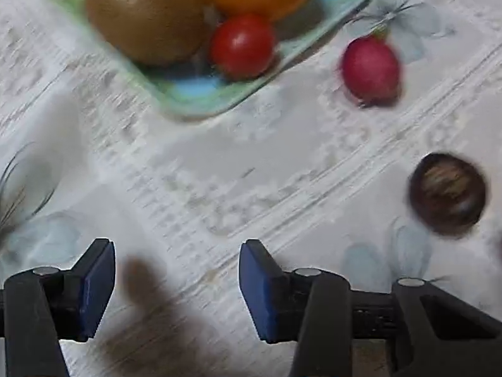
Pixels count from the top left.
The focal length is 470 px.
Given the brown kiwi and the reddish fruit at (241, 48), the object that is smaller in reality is the reddish fruit.
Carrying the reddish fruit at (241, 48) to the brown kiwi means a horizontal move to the left in the frame.
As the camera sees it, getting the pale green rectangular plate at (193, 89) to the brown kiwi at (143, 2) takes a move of 2 centimetres left, 4 centimetres up and 3 centimetres back.
